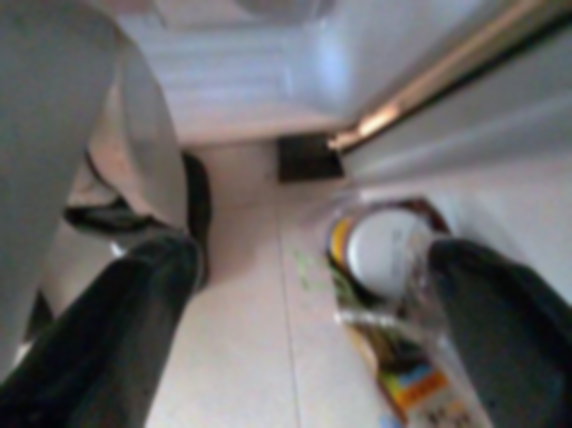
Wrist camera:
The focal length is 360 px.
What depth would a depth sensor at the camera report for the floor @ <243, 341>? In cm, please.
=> Roughly 61.7cm.
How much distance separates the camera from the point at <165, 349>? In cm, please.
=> Roughly 7.9cm.
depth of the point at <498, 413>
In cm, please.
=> Roughly 7.5cm.
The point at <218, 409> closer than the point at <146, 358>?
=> No.
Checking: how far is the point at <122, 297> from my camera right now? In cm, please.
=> Roughly 6.7cm.
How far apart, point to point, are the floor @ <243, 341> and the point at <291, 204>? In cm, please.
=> Roughly 25.2cm.
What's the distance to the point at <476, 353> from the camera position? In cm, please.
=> Roughly 8.2cm.
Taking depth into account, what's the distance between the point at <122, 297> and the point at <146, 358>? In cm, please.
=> Roughly 1.3cm.
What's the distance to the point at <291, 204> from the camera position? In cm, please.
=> Roughly 66.5cm.
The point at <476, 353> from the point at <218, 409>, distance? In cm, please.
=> Roughly 61.7cm.
